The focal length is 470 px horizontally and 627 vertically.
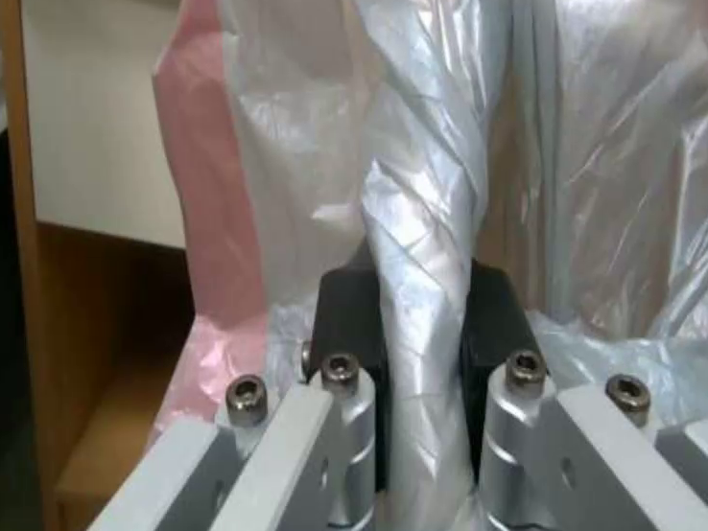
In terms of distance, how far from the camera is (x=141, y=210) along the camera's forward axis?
1.214 ft

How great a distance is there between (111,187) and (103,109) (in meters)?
0.047

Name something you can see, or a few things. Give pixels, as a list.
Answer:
- bag (401, 149)

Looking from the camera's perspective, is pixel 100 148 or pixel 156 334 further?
pixel 156 334

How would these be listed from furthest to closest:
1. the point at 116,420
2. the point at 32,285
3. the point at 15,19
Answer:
the point at 116,420, the point at 32,285, the point at 15,19

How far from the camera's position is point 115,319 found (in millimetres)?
543

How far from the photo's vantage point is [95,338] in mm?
498

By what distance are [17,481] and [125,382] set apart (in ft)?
0.415

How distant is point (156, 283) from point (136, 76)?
14.81 inches

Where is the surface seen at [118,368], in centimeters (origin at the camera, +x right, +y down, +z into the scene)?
(-28.1, 9.2, 56.4)

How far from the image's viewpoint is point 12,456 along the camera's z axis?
53.1 centimetres

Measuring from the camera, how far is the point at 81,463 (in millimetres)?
471

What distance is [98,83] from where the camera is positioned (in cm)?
32.7

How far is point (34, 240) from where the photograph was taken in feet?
1.212

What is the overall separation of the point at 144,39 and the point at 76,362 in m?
0.269

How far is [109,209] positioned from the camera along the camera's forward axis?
369 mm

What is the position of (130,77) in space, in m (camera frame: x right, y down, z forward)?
(-0.155, -0.098, 0.325)
